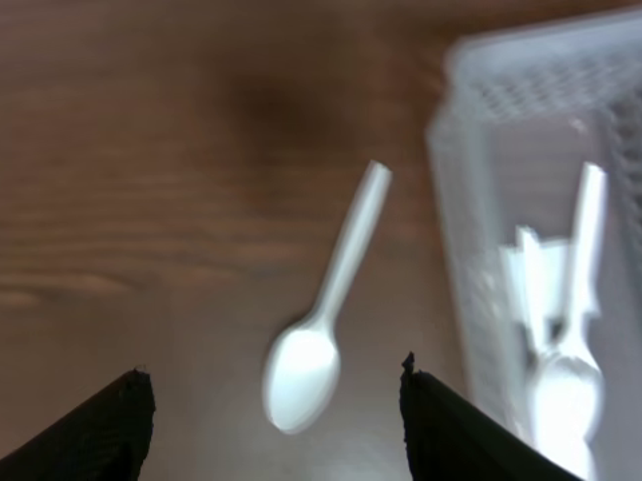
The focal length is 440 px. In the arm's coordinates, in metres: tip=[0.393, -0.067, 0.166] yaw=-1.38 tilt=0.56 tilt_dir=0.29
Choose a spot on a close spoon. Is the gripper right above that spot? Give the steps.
Close spoon: at (302, 362)
Going straight down, the gripper lands at: (288, 323)
Gap right in the picture ≈ 0.009 m
Gap up in the picture ≈ -0.024 m
Picture right, in the arm's axes = (cos(yaw), sin(yaw)) = (cos(-1.38), sin(-1.38)) = (0.190, -0.982)
Picture up, in the arm's axes = (-sin(yaw), cos(yaw)) = (0.982, 0.190)
Move = gap right · picture right + gap up · picture up = 0.009 · (0.190, -0.982) + (-0.024) · (0.982, 0.190) = (-0.022, -0.013) m
Goal = tip + move = (0.393, -0.067) + (-0.022, -0.013) = (0.371, -0.080) m
Length of the move = √((-0.022)² + (-0.013)²) = 0.026 m
Lined up (within 0.02 m)? 0.026 ≥ 0.02, so no
